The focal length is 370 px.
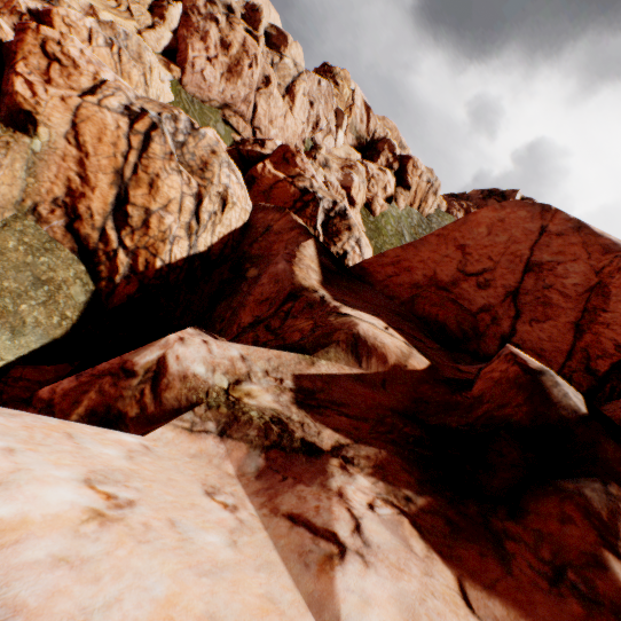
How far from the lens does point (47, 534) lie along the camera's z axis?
3.39m

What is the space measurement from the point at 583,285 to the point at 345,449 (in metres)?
16.7

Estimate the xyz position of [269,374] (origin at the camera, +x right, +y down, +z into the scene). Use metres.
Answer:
(-1.12, 1.79, 10.11)

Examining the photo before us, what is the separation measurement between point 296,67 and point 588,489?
124 feet

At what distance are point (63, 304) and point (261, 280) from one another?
8.00m

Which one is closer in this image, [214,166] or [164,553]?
[164,553]

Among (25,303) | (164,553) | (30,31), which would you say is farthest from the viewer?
(30,31)

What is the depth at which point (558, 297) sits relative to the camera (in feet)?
59.9

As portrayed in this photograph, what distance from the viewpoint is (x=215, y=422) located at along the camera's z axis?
8160 mm

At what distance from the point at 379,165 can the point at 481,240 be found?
33.7 meters

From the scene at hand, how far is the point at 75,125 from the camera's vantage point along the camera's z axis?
15.7m

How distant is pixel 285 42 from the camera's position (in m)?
33.5

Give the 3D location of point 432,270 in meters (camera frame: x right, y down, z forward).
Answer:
(7.46, -2.35, 22.47)

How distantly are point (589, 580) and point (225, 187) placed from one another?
20.1 meters

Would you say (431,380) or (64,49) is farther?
(64,49)

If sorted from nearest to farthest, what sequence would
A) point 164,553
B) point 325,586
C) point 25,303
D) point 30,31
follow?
point 164,553
point 325,586
point 25,303
point 30,31

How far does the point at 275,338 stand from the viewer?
43.3 feet

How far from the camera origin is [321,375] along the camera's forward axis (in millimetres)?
10921

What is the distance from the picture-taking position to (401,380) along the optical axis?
39.8 ft

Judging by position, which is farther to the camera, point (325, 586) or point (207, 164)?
point (207, 164)

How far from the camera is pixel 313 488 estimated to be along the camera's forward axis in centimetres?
672

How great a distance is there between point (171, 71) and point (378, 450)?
29571 millimetres

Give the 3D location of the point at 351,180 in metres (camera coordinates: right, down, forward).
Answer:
(4.42, -13.90, 40.33)
